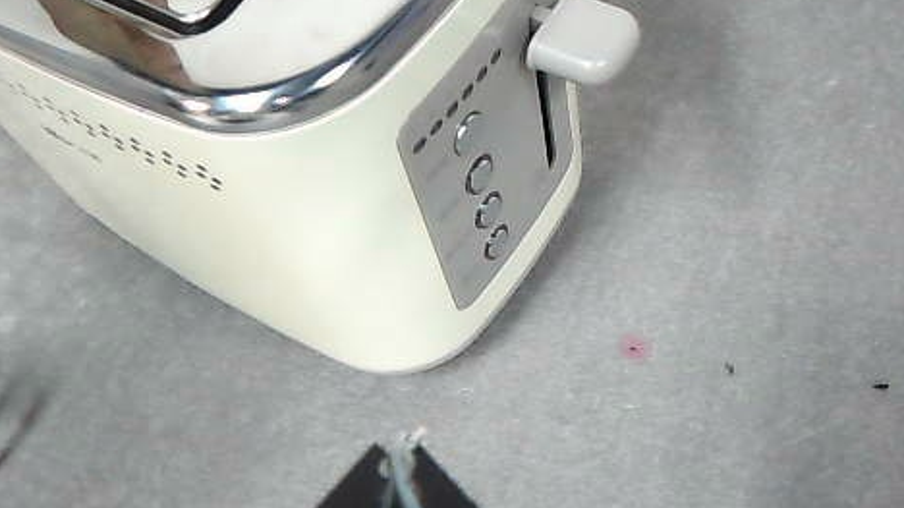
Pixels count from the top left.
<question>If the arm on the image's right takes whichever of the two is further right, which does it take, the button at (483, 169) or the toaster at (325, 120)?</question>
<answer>The button.</answer>
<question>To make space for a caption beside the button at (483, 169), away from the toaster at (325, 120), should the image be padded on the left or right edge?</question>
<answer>Right.</answer>
